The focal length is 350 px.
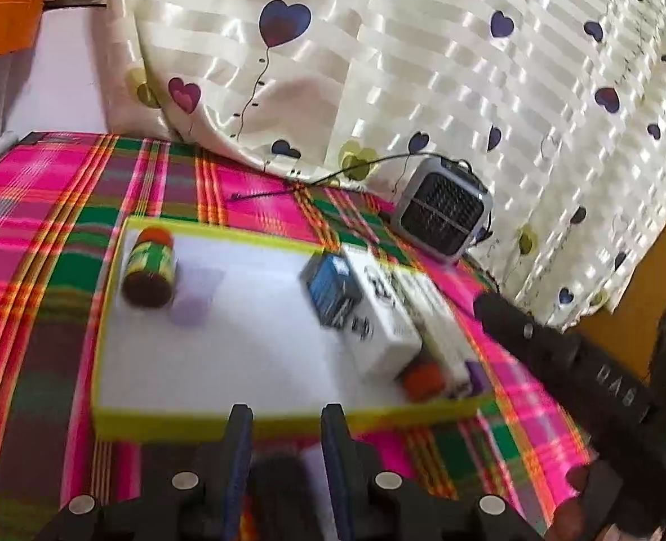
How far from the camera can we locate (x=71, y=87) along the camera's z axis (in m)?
0.334

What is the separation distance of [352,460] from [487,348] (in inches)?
13.32

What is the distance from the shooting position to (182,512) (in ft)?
0.187

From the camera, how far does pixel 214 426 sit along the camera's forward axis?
14.0 centimetres

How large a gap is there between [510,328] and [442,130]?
0.461 meters

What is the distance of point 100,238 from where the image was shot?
22.9cm

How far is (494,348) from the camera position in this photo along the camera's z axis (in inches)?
14.90

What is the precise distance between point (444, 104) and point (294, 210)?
309mm

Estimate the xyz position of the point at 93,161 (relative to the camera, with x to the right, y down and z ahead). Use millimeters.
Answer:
(-271, -141, 321)

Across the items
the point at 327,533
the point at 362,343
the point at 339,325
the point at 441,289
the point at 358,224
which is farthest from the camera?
the point at 358,224

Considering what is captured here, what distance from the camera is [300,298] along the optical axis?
27.4 centimetres

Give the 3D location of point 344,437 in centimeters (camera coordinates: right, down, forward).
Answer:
(0.4, 4.8, 9.3)

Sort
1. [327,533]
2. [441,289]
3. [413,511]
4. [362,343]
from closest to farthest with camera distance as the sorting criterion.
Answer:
[413,511] < [327,533] < [362,343] < [441,289]

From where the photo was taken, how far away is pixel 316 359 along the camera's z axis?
9.05 inches

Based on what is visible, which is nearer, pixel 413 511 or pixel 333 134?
pixel 413 511

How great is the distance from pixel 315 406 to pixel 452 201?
35.4cm

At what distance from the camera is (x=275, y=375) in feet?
0.669

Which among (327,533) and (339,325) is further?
(339,325)

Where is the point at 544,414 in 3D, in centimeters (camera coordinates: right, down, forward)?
(25.5, 15.4, 32.6)

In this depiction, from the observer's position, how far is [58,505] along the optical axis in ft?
0.286

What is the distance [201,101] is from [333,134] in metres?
0.214

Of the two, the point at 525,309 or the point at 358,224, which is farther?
the point at 525,309

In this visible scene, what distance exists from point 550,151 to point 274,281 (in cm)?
63.5
